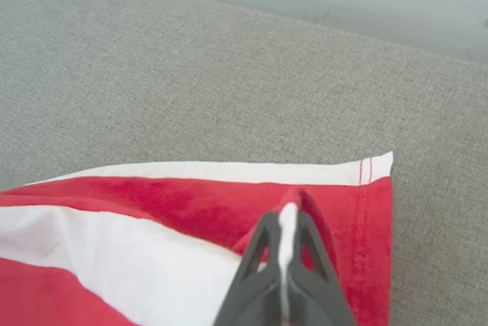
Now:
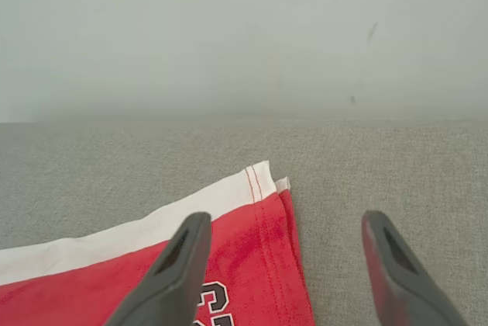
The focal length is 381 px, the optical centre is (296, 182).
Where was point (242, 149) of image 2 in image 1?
[338, 84]
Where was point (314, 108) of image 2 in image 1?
[431, 23]
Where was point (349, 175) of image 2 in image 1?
[474, 166]
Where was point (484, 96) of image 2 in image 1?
out of view
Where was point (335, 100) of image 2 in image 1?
[463, 20]
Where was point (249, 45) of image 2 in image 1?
out of view
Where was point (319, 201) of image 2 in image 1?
[426, 194]
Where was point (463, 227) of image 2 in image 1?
out of view
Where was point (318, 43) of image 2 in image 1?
out of view
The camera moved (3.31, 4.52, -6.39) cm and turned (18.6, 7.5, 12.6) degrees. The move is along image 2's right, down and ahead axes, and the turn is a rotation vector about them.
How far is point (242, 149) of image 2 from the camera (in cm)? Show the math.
Match in image 1: (338, 84)
Lens distortion: small
Corrected for the turn = (338, 84) rotated by (-18.6, -7.5, -12.6) degrees = (279, 208)
Parallax in y = 208 - 149 = 59 px
Pixels from centre = 208 - 182 = 26 px
Depth = (focal length * move down - pixels from centre * move ahead) / parallax = (381 * 4.52 - 26 * (-6.39)) / 59 = (1722.12 - (-166.14)) / 59 = 1888.26 / 59 = 32.0 cm
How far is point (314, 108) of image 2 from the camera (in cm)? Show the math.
Match in image 1: (431, 23)
Lens distortion: small
Corrected for the turn = (431, 23) rotated by (-18.6, -7.5, -12.6) degrees = (348, 140)
Parallax in x = 348 - 314 = 34 px
Pixels from centre = 348 - 296 = 52 px
Depth = (focal length * move right - pixels from centre * move ahead) / parallax = (381 * 3.31 - 52 * (-6.39)) / 34 = (1261.11 - (-332.28)) / 34 = 1593.39 / 34 = 46.9 cm
